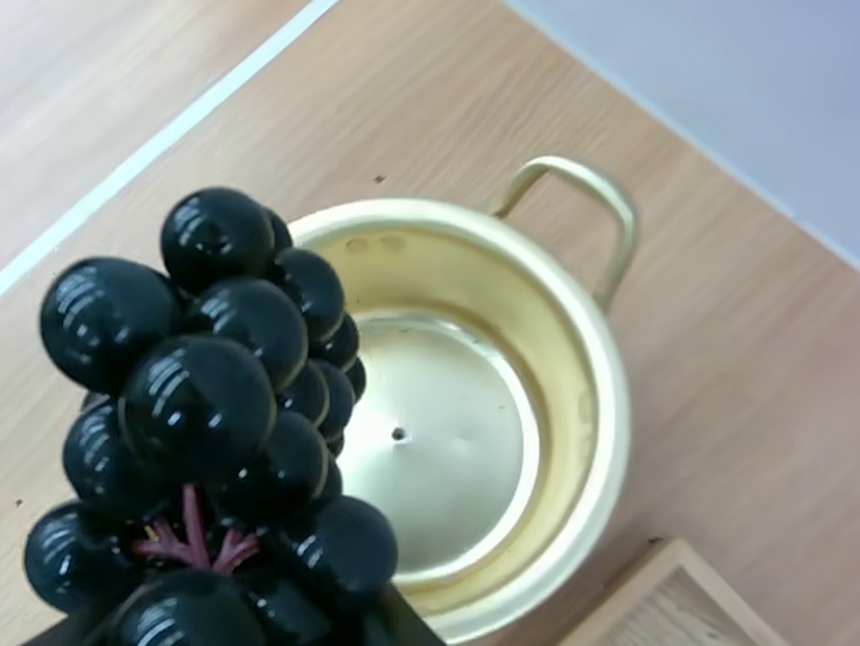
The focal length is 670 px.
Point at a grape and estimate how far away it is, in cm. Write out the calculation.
Location: (201, 432)
Opposite edges: (139, 364), (258, 449)
Span in the image = sqrt((258 - 139)^2 + (449 - 364)^2) = 146 px
True span: about 2.1 cm
Distance = focal length * true span / span in the image = 670 * 2.1 / 146 = 9.6 cm
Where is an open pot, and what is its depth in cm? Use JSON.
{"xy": [574, 404], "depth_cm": 23.2}
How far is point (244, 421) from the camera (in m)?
0.09
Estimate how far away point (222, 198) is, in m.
0.11
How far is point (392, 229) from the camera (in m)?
0.26
